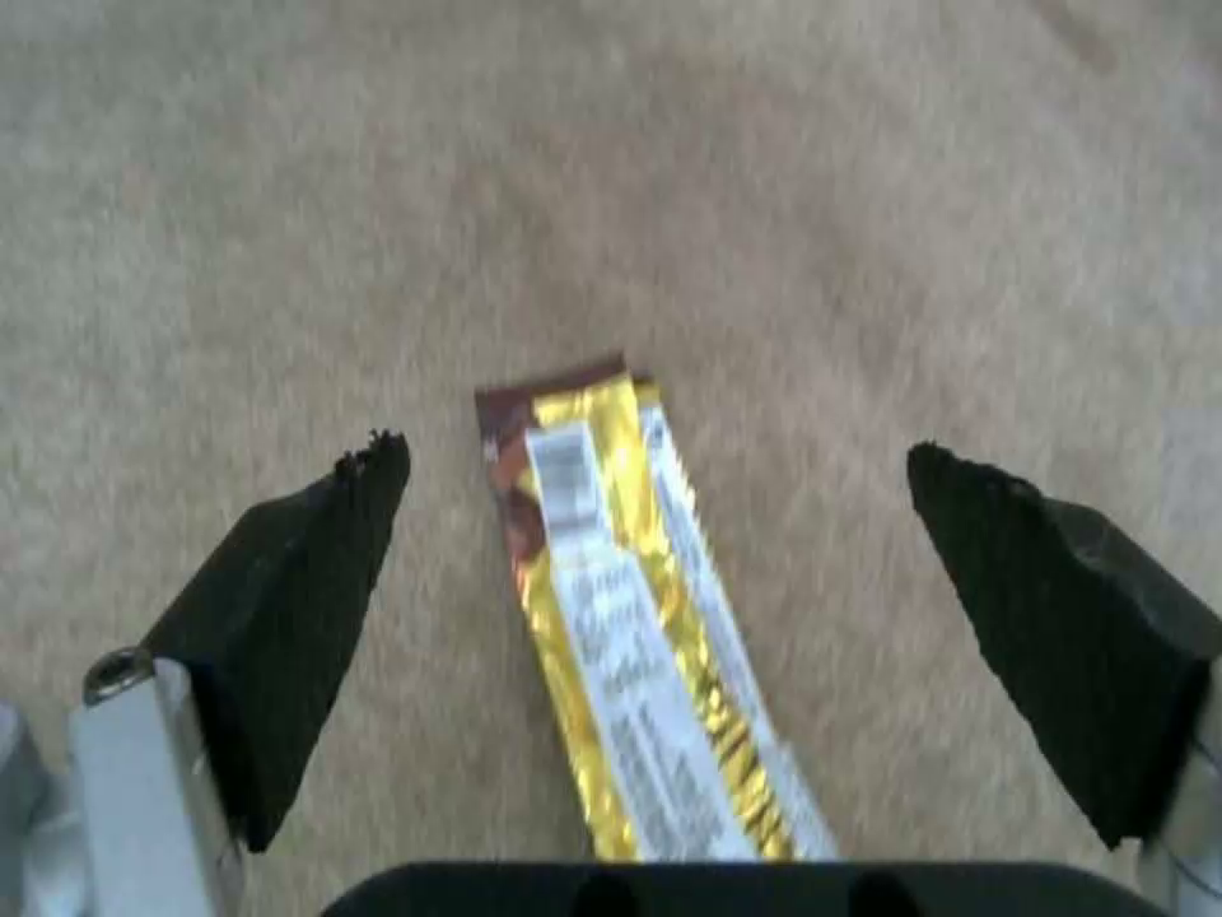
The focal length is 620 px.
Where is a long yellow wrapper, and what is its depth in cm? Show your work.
Position in the image: (638, 624)
Endpoints: (542, 669), (725, 598)
Apparent size = sqrt((725 - 542)**2 + (669 - 598)**2) = 196 px
Physical size ~ 7.0 cm
Distance from the camera = focal length * physical size / apparent size = 620 * 7.0 / 196 = 22.1 cm
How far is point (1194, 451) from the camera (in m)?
0.32
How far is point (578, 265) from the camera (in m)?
0.29
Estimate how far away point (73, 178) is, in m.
0.26
